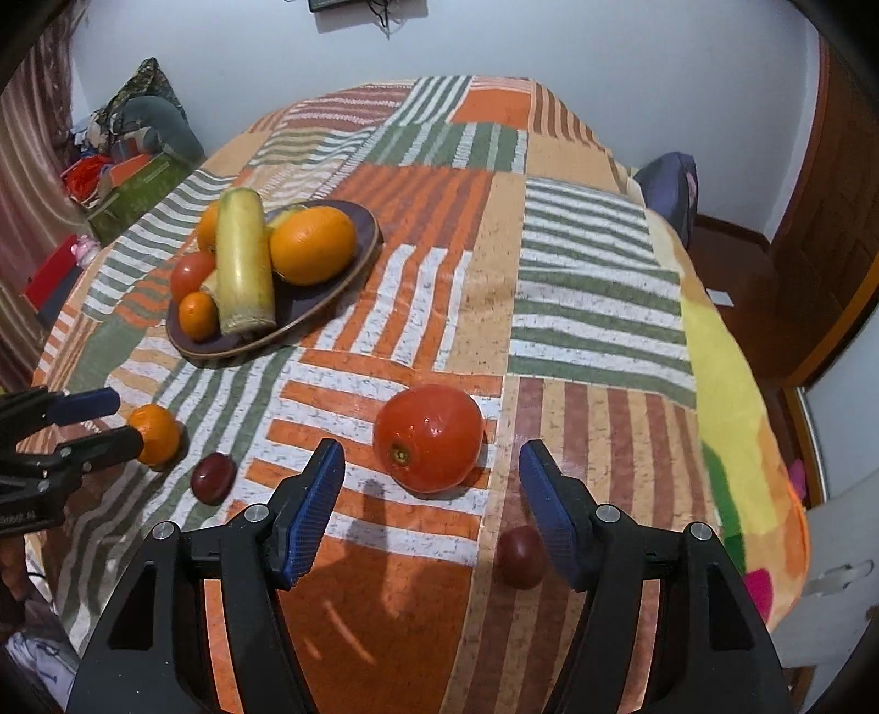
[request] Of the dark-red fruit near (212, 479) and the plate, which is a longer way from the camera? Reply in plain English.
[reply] Comparing the dark-red fruit near (212, 479) with the plate, the object at greater depth is the plate.
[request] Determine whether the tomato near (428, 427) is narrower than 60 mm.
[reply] yep
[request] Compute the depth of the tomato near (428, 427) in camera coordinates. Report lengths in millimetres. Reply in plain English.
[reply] From the look of it, the tomato near (428, 427) is 127 mm from the camera.
